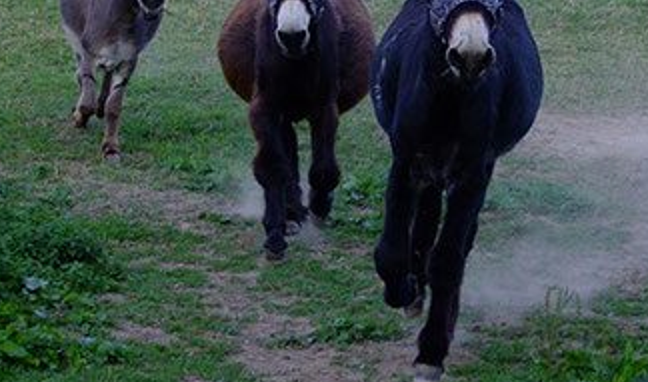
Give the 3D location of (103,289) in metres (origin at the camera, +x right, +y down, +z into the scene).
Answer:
(-1.08, 0.48, 6.68)

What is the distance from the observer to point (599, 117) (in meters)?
10.3

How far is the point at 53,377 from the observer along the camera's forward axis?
5.44 metres

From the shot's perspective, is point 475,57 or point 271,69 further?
point 271,69

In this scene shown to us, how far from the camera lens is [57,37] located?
13.0 m

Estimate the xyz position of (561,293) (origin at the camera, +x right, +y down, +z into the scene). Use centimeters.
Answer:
(102, 44, 579)

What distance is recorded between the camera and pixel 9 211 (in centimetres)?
727

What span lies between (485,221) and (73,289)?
103 inches

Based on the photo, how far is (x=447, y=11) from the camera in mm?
5178

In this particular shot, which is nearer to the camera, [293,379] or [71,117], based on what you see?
[293,379]

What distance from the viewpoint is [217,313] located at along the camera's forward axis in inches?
257

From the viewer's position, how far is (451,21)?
513 cm

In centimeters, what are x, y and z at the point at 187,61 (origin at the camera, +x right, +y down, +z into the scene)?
(-123, -117, 1233)

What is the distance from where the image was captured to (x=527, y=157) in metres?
9.31

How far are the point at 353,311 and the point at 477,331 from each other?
65 centimetres

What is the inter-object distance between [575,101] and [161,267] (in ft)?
15.4

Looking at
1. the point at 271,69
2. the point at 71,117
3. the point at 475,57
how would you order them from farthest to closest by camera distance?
the point at 71,117 > the point at 271,69 > the point at 475,57

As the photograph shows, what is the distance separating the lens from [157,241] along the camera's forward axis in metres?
7.69

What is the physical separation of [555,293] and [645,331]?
67cm

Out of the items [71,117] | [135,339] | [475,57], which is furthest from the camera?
[71,117]

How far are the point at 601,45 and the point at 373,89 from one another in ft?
20.7

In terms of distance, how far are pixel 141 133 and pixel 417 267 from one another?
4.25m

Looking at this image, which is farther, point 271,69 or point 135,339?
point 271,69
